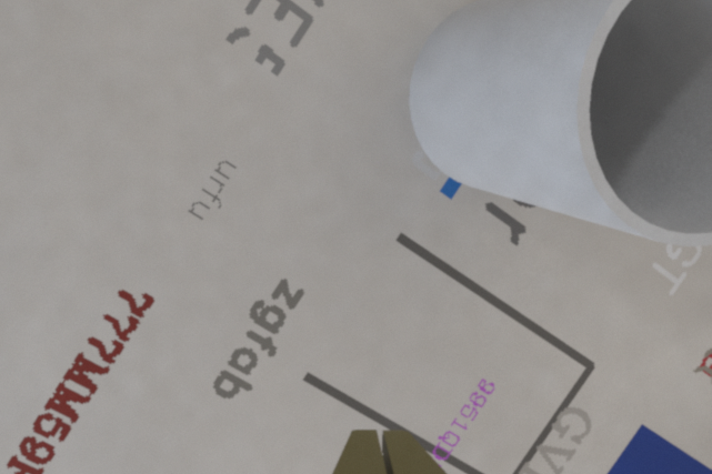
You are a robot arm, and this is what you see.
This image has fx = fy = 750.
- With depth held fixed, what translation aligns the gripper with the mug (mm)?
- Right 40 mm, up 60 mm
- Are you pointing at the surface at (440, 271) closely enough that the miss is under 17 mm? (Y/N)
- N
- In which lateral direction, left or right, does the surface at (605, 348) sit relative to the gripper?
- Right
